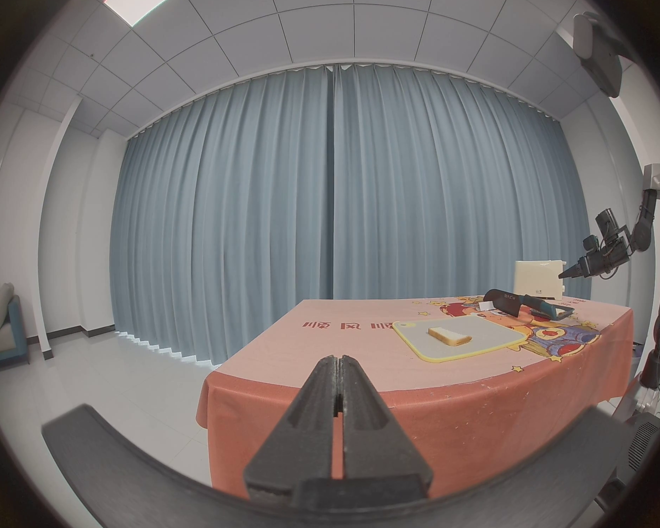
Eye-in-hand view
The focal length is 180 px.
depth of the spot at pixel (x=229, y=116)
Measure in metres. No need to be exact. 1.37
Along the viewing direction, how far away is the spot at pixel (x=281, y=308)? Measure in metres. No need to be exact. 1.28
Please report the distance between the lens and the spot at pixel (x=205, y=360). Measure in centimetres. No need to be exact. 133
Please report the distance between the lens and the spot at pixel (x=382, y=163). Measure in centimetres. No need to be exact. 121
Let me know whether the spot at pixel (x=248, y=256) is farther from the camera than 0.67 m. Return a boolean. True
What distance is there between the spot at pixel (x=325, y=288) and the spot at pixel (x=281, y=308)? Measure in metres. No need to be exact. 0.36
